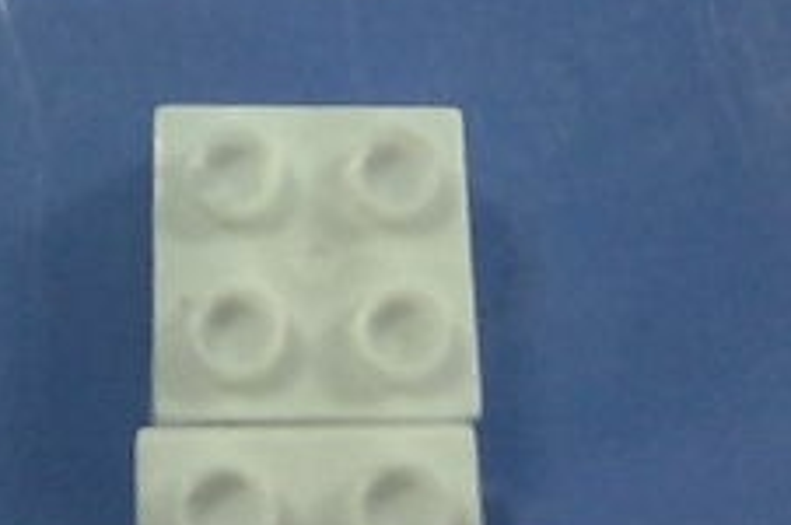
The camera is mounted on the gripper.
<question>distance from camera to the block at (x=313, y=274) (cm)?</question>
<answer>The distance from the camera to the block at (x=313, y=274) is 15.9 centimetres.</answer>
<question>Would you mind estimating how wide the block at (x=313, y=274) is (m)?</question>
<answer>The span of the block at (x=313, y=274) from edge to edge is 0.031 metres.</answer>
